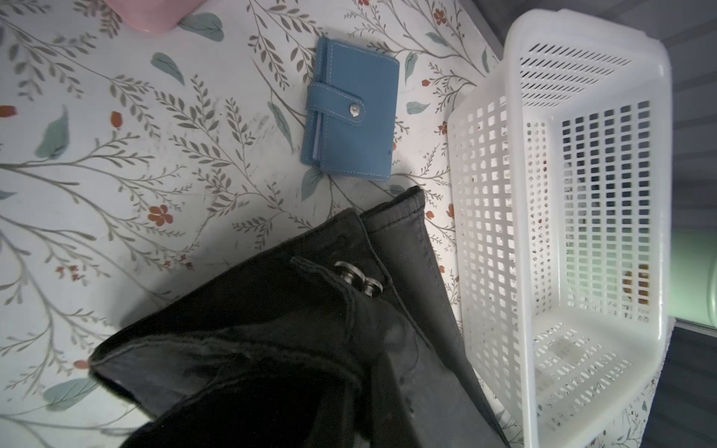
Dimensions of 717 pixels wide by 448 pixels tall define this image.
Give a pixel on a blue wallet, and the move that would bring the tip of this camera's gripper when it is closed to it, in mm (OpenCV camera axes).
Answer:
(349, 116), offset (-7, -135, 117)

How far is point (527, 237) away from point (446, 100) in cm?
17.2

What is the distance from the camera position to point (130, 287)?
175mm

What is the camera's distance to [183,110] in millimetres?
182

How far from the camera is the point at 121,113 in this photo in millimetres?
168

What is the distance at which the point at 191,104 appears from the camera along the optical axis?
0.604 feet

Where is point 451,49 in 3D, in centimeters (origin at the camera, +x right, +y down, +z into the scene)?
(10.4, -18.1, 27.9)

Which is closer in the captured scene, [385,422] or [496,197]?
[385,422]

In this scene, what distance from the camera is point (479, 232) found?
0.241 m

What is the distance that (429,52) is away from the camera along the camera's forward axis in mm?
268

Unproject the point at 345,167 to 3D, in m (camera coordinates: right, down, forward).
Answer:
(-0.011, -0.045, 0.216)

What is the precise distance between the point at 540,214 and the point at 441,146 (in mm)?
190

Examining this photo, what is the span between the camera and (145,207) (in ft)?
0.576

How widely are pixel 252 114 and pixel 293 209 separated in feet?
0.254

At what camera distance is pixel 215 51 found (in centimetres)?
18.8

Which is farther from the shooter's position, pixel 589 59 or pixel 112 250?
pixel 589 59

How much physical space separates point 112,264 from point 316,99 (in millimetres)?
182
